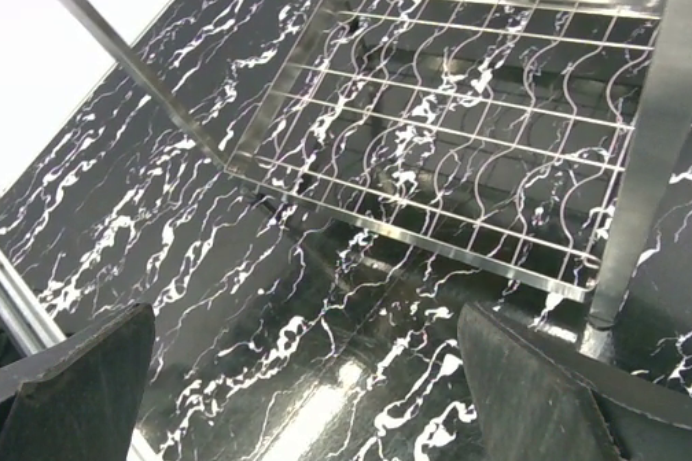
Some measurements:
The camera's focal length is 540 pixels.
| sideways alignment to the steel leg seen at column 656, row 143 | 14.8 cm to the right |
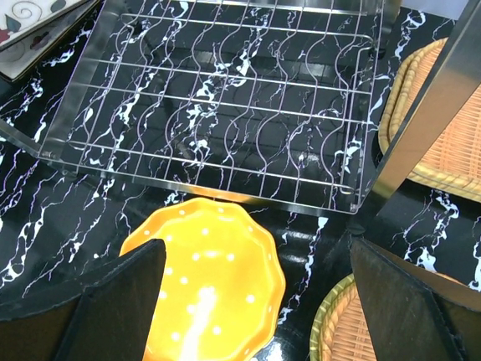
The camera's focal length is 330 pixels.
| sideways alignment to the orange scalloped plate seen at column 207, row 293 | 5.6 cm to the left |
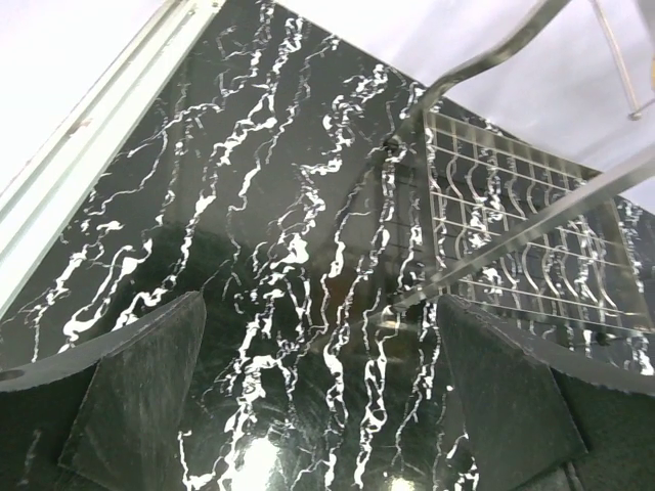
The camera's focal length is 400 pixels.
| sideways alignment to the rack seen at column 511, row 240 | 15.9 cm to the right |
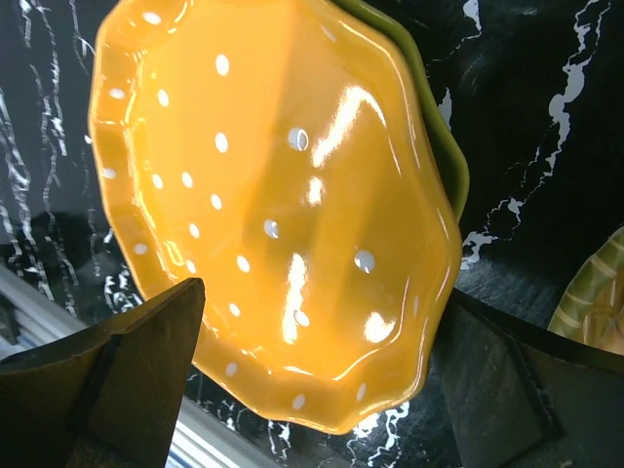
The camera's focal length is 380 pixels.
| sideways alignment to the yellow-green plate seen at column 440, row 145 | 4.1 cm to the right |
